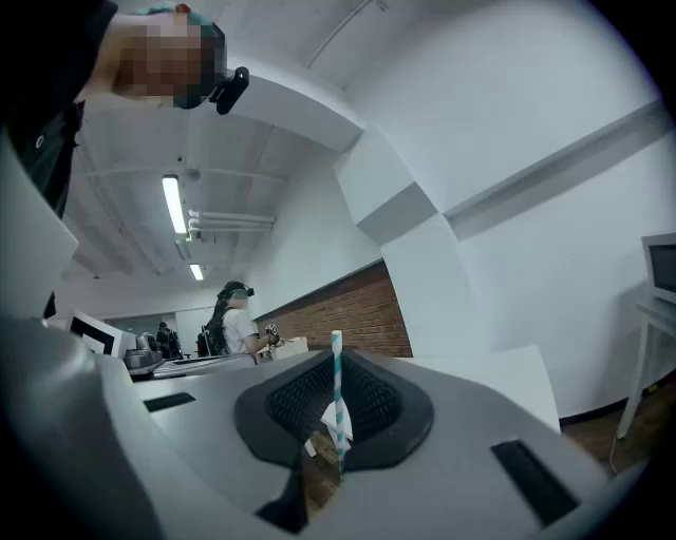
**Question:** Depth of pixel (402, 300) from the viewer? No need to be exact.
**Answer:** about 3 ft

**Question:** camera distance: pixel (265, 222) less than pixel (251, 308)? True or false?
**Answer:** true

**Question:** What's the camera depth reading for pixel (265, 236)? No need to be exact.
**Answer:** about 9 ft

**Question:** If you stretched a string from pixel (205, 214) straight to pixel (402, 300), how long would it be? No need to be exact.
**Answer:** about 8 ft

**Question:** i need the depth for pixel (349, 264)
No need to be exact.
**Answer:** about 4 ft

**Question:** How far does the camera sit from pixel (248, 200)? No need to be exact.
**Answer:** about 7 ft

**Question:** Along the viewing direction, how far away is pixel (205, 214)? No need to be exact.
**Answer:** about 6 ft

